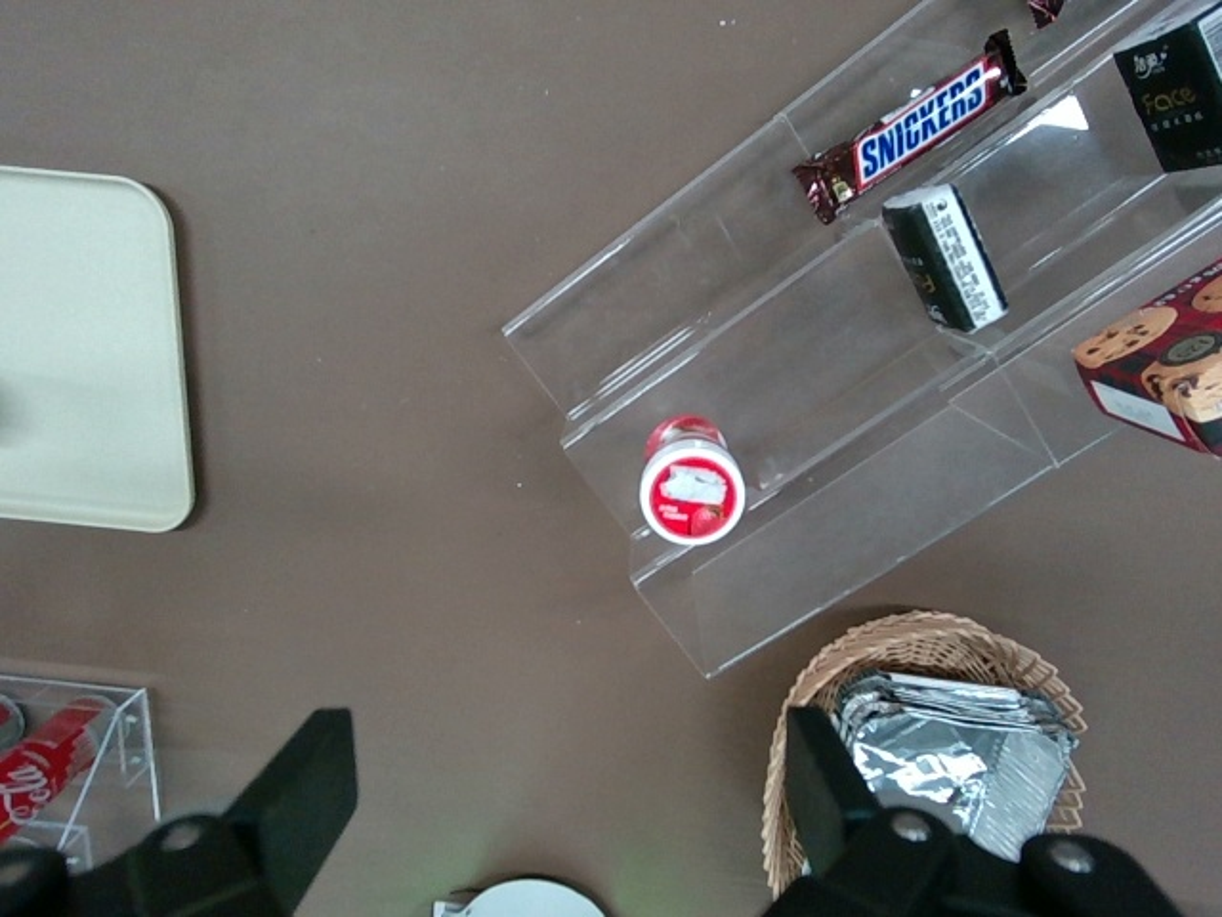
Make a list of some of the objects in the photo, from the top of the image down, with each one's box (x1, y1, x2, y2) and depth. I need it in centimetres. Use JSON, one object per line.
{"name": "clear plastic bin", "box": [504, 0, 1159, 420], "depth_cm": 50.6}
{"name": "small black box", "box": [1113, 4, 1222, 172], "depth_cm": 35.8}
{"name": "Snickers candy bar", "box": [792, 31, 1027, 224], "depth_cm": 45.5}
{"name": "clear plastic bin", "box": [561, 57, 1222, 531], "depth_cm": 48.0}
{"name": "white rectangular tray", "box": [0, 166, 193, 531], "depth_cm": 56.5}
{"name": "small black box", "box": [882, 185, 1006, 332], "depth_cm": 36.7}
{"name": "red cookie box", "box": [1073, 258, 1222, 455], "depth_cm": 31.7}
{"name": "white red-lidded jar", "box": [640, 415, 747, 544], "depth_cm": 38.2}
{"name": "wicker basket", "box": [762, 611, 1086, 896], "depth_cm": 56.2}
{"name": "silver foil package", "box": [836, 672, 1077, 862], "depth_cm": 55.4}
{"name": "clear acrylic display tray", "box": [0, 674, 160, 871], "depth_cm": 66.5}
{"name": "red soda can", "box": [0, 695, 115, 842], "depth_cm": 57.2}
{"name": "red soda can", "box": [0, 695, 25, 751], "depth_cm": 62.6}

